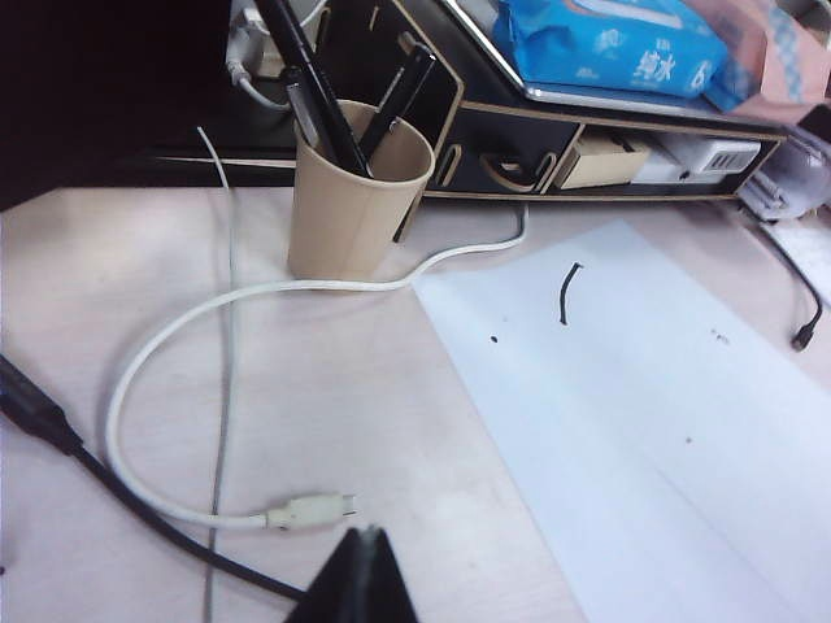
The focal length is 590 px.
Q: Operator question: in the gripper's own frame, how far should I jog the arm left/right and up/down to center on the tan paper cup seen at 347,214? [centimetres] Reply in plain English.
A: Aligning the claw with the tan paper cup seen at 347,214 in gripper coordinates takes 3.4 centimetres left and 2.5 centimetres down.
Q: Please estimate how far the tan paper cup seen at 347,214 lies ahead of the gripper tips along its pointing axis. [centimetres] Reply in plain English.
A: Only counting the approach direction, the tan paper cup seen at 347,214 is forward of the fingertip plane by 22.8 centimetres.
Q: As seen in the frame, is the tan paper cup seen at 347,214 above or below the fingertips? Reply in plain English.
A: In the frame, the tan paper cup seen at 347,214 is above the fingertips.
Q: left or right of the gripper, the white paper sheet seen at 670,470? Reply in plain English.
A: In this image, the white paper sheet seen at 670,470 sits on the gripper's right.
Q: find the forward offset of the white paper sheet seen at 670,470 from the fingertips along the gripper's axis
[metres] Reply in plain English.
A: The forward offset of the white paper sheet seen at 670,470 from the gripper's fingertips along the gripper's axis is 0.202 metres.
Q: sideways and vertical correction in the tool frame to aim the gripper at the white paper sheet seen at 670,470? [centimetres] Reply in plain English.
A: The alignment correction needed for the white paper sheet seen at 670,470 in gripper coordinates is 15.3 centimetres right and 17.5 centimetres down.
